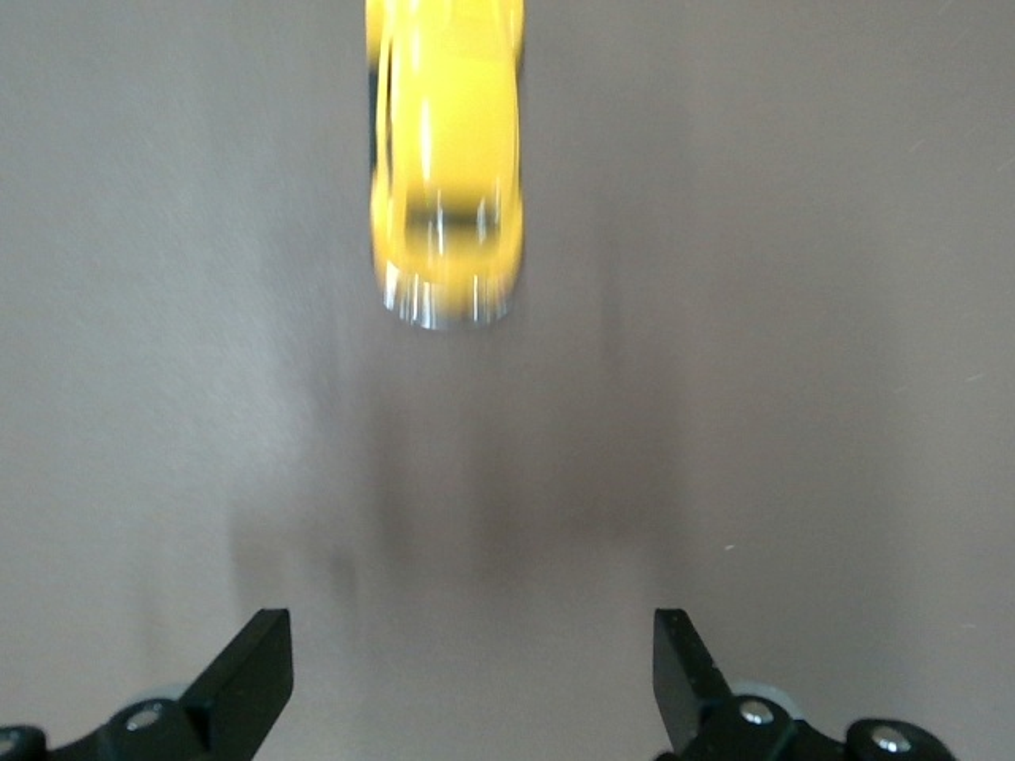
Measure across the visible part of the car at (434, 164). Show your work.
Actual size ≈ 4.3 cm
Endpoints: (371, 164), (519, 164)
Size in pixels = 519 − 371 = 148 px
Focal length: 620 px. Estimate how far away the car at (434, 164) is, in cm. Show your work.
Depth = focal length × actual size / size in pixels = 620 × 4.3 / 148 = 18.0 cm
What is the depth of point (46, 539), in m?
0.183
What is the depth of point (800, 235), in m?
0.232
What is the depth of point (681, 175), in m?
0.221
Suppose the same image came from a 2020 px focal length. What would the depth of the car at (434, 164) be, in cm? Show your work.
Depth = focal length × actual size / size in pixels = 2020 × 4.3 / 148 = 58.7 cm
